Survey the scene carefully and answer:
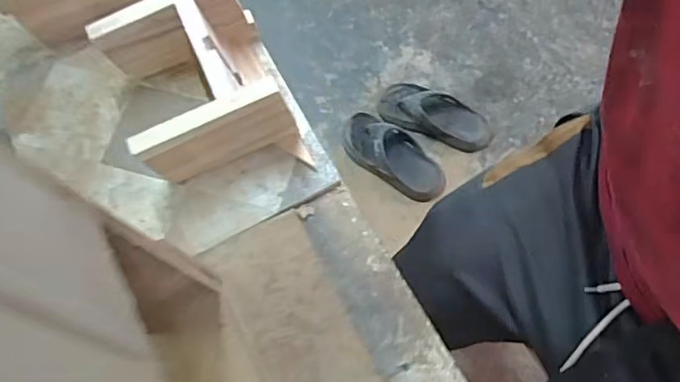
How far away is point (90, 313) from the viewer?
269 millimetres

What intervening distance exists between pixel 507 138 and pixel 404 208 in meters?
0.31

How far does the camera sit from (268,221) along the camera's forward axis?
2.002 ft

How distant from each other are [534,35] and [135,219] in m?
1.13

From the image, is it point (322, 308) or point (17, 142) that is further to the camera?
point (17, 142)

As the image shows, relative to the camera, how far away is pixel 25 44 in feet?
2.39

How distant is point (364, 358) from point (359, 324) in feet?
0.11

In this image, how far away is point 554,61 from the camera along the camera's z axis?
1.36 metres

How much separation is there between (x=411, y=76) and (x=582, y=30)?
0.45 metres

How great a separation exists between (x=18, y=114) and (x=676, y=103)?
26.09 inches

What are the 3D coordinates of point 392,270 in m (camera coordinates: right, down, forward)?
(0.058, 0.085, 0.580)

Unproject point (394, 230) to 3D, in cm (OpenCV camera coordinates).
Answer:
(12.9, 9.2, 125.2)

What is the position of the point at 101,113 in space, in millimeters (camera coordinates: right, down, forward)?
(-265, -86, 675)

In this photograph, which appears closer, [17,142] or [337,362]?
[337,362]

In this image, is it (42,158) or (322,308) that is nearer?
(322,308)

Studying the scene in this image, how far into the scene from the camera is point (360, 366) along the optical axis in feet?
1.78

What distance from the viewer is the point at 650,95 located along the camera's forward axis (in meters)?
0.31

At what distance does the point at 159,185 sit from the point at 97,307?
14.54 inches

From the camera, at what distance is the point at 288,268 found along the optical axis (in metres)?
0.59

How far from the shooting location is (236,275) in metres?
0.58

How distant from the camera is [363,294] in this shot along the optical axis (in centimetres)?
57.3
